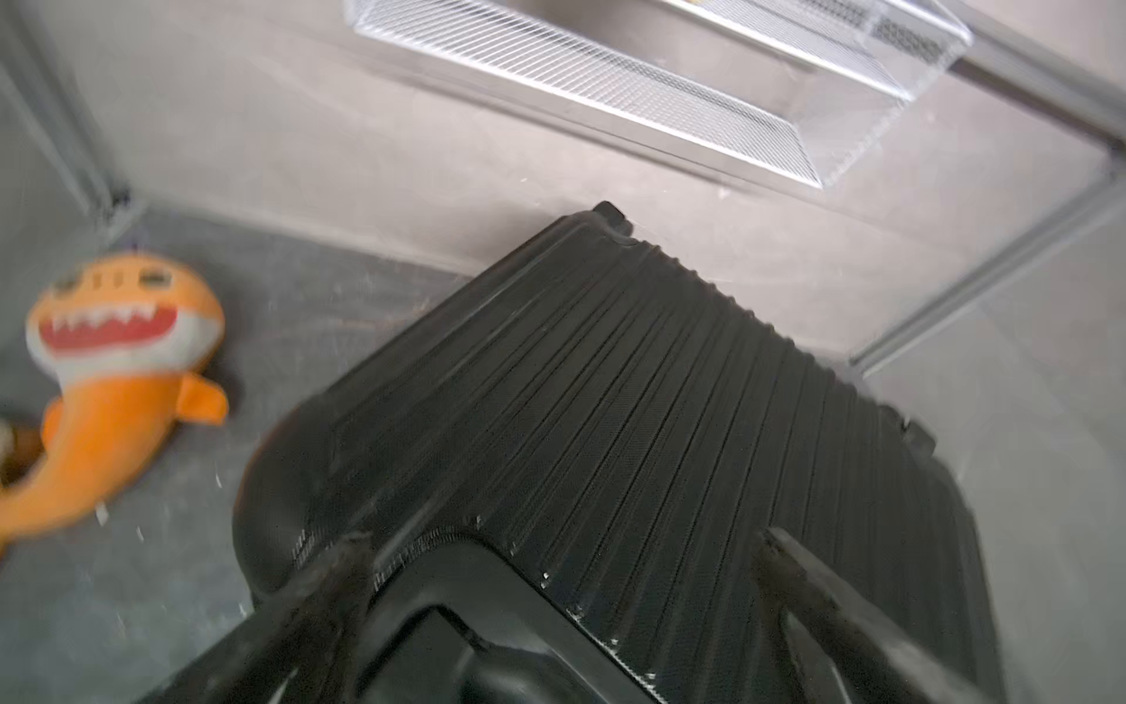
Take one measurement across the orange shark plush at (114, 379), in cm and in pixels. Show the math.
Physical span ~ 19.4 cm
Endpoints: (114, 255), (114, 497)
Span in the image = 497 - 255 = 242 px
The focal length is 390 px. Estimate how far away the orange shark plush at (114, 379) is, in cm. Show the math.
Distance = focal length * physical span / span in the image = 390 * 19.4 / 242 = 31.3 cm
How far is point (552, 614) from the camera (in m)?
0.17
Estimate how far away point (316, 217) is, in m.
0.53
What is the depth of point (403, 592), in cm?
16.3
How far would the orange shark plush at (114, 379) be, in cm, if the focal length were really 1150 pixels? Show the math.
Distance = focal length * physical span / span in the image = 1150 * 19.4 / 242 = 92.2 cm
